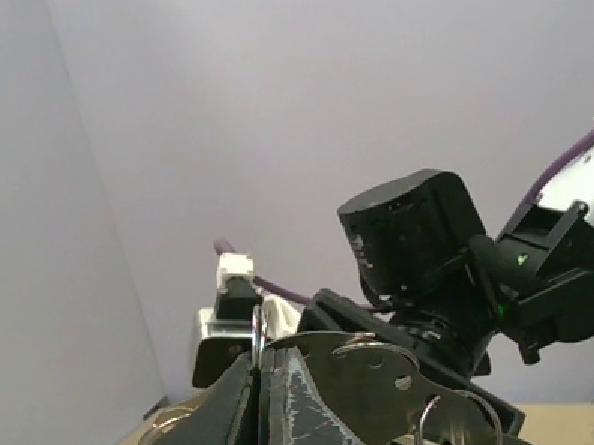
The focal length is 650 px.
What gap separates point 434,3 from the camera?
72.9cm

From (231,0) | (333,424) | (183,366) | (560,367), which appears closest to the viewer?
(333,424)

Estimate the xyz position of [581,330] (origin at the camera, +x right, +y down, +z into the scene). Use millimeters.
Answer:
(154, 59, 344)

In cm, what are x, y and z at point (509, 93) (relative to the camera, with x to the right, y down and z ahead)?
(23.5, -14.2, 71.8)

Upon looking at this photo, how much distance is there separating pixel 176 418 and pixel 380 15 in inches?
25.07

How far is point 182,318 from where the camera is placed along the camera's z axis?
3.306ft

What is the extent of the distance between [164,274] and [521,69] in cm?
59.3

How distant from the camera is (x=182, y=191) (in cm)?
94.3

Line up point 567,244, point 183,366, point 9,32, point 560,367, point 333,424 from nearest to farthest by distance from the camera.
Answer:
1. point 333,424
2. point 567,244
3. point 560,367
4. point 9,32
5. point 183,366

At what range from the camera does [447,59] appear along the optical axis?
0.74 metres

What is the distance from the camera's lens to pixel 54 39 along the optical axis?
3.139 feet

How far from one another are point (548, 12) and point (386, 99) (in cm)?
19.9

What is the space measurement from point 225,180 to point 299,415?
81.4cm

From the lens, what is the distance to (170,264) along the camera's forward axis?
39.42 inches

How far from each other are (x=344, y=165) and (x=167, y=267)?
33.8 cm

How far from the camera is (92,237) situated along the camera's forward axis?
96.9 centimetres

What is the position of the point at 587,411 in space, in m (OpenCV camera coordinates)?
(0.323, 0.210, 0.700)

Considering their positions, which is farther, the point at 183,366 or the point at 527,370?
the point at 183,366

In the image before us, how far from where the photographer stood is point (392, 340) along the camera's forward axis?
267 mm

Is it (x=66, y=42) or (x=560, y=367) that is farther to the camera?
(x=66, y=42)

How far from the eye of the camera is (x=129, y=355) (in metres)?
1.00

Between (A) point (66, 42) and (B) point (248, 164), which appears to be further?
(A) point (66, 42)

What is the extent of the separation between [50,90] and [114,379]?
1.427 ft
